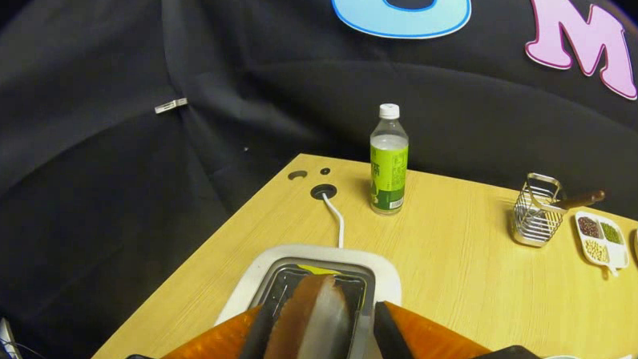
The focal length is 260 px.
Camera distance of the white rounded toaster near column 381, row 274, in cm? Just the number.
17.0
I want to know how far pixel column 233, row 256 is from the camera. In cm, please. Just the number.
43.7
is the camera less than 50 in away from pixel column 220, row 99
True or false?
True.
